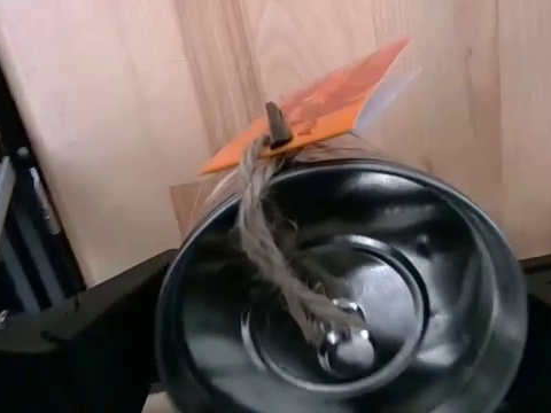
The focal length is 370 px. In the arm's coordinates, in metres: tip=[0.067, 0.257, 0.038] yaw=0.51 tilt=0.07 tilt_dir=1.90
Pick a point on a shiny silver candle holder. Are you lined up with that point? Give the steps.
Shiny silver candle holder: at (340, 310)
Spot straight below the gripper: (322, 268)
Offset right in the image: about 0.000 m
Offset up in the image: about 0.009 m, after correcting for the viewing angle (in raw pixels, the point is below the landing spot)
Image right, in the arm's axes = (cos(yaw), sin(yaw)) = (cos(0.51), sin(0.51)) = (0.873, 0.488)
Image up, in the arm's axes = (-sin(yaw), cos(yaw)) = (-0.488, 0.873)
Move = offset right * image right + offset up * image up = 0.000 * (0.873, 0.488) + 0.009 * (-0.488, 0.873) = (-0.004, 0.008) m
Goal = tip + move = (0.067, 0.257) + (-0.004, 0.008) = (0.063, 0.265) m
Length of the move = sqrt((-0.004)^2 + 0.008^2) = 0.009 m
Lined up (within 0.02 m)? 0.009 < 0.02, so yes
